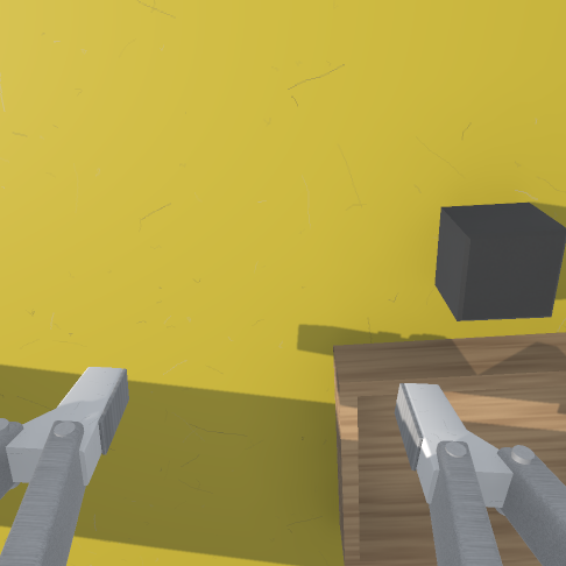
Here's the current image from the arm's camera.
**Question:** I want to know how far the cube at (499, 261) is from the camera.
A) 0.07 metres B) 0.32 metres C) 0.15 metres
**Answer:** C

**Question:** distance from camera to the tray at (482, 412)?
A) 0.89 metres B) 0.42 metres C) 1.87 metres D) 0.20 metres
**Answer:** D

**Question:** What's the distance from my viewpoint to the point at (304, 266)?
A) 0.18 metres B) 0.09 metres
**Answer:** A

